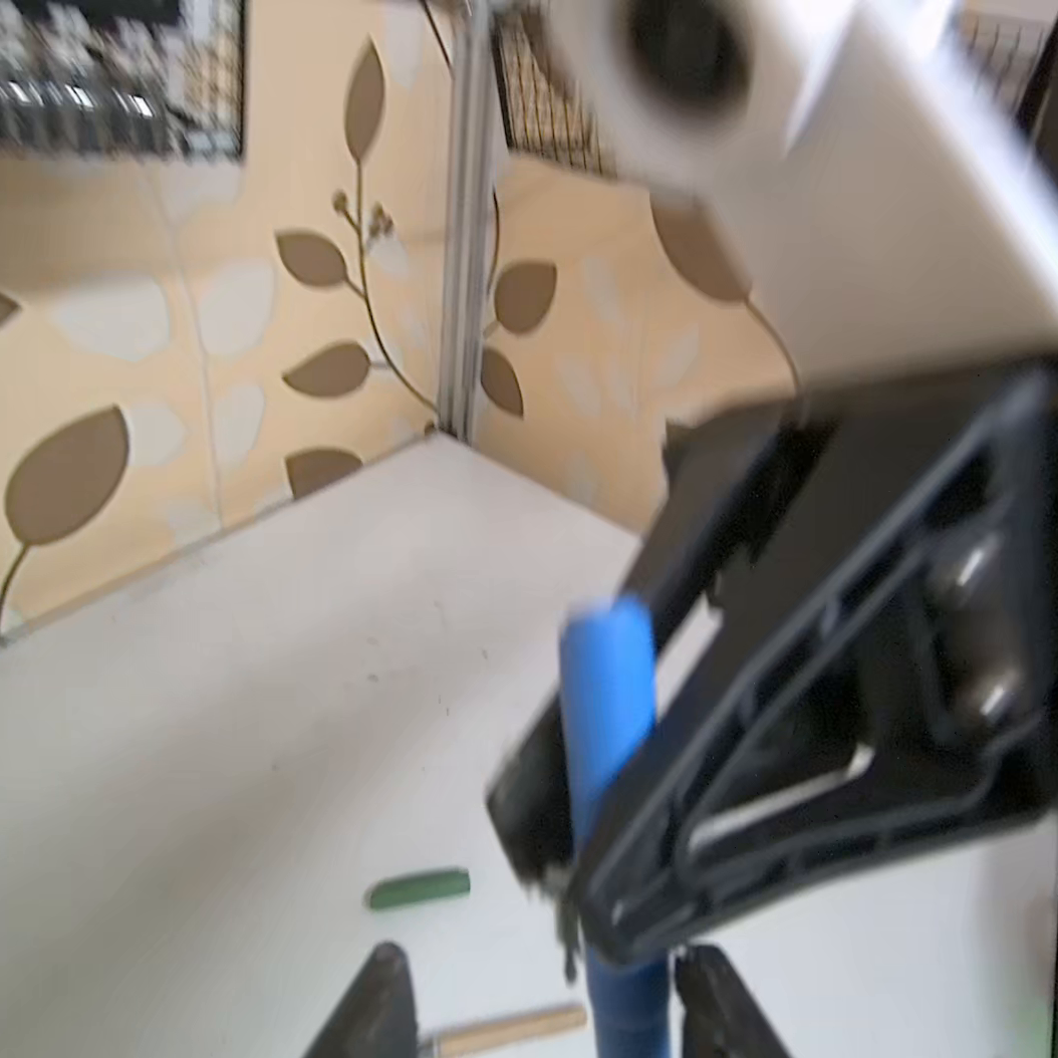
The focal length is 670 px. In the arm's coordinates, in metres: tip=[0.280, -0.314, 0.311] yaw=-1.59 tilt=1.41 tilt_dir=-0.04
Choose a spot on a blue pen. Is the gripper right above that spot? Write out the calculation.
Blue pen: at (609, 637)
Where the gripper would land: (546, 989)
Error right in the image: about 0.003 m
Error up in the image: about 0.022 m
Image right, in the arm's axes = (cos(yaw), sin(yaw)) = (cos(-1.59), sin(-1.59)) = (-0.019, -1.000)
Image up, in the arm's axes = (-sin(yaw), cos(yaw)) = (1.000, -0.019)
Move = error right * image right + error up * image up = 0.003 * (-0.019, -1.000) + 0.022 * (1.000, -0.019) = (0.022, -0.003) m
Target = tip + move = (0.280, -0.314) + (0.022, -0.003) = (0.302, -0.317) m
Length of the move = sqrt(0.022^2 + (-0.003)^2) = 0.022 m
Lined up (within 0.02 m)? 0.022 >= 0.02, so no
